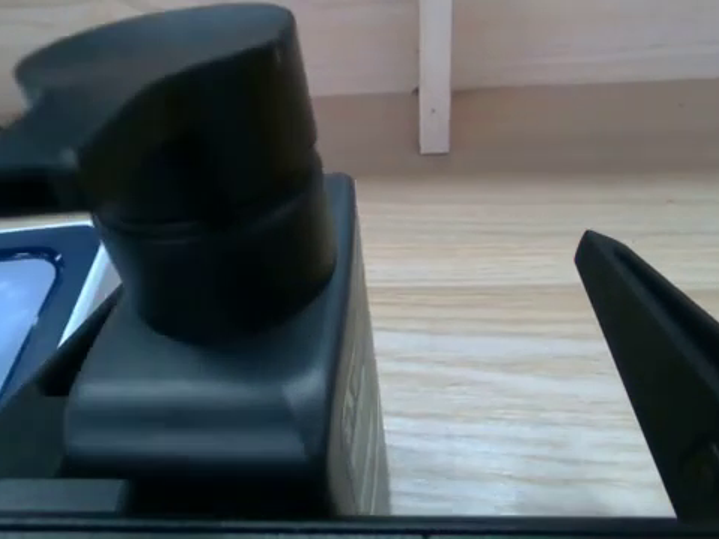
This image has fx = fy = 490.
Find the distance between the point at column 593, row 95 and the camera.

13.5 in from the camera.

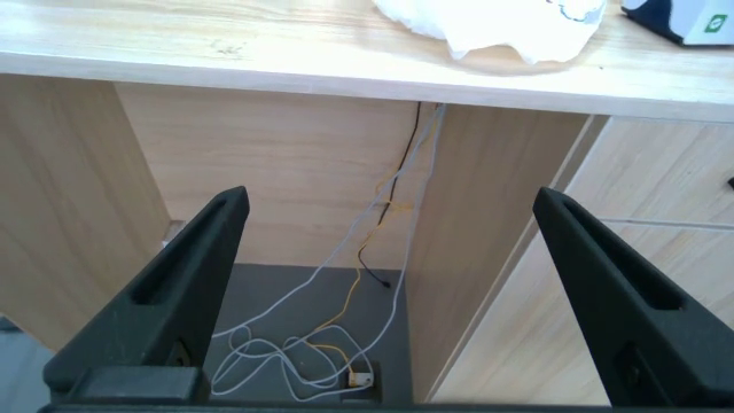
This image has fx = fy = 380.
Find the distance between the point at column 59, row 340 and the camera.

28.1 in from the camera.

